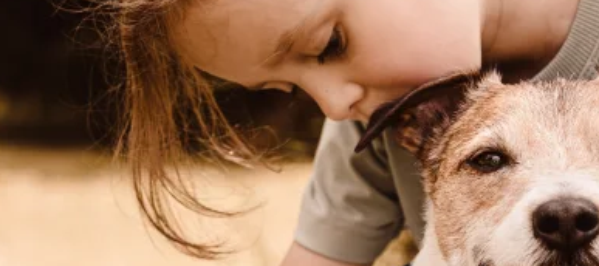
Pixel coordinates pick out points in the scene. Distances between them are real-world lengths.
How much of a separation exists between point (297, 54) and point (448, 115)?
1.24 ft

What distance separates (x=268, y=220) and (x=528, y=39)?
18.2ft

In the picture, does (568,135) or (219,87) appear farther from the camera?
(219,87)

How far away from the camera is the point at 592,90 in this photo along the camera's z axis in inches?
102

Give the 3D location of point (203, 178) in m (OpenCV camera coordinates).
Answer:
(-0.27, 0.13, 3.63)

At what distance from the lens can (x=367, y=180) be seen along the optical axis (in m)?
3.22

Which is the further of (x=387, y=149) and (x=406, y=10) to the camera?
(x=387, y=149)

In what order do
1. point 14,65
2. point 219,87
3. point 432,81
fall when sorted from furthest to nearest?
point 14,65
point 219,87
point 432,81

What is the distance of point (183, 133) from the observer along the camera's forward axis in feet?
11.1

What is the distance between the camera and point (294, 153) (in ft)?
13.4

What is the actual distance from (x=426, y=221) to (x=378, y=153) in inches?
14.4

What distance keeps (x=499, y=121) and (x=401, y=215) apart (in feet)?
2.69

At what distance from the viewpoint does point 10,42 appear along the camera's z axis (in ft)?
45.5

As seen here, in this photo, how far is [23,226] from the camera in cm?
900

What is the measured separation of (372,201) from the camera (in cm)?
323

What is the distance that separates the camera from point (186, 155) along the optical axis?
3.33 meters

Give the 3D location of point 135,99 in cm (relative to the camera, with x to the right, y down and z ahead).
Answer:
(-39, -8, 304)

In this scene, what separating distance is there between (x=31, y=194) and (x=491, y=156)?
825cm

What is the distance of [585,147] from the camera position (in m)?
2.46

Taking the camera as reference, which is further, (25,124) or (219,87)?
(25,124)

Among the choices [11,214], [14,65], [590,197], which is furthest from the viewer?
[14,65]

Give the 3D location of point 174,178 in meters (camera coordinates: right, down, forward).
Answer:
(-0.33, 0.12, 3.36)

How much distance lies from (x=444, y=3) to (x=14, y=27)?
38.3 feet
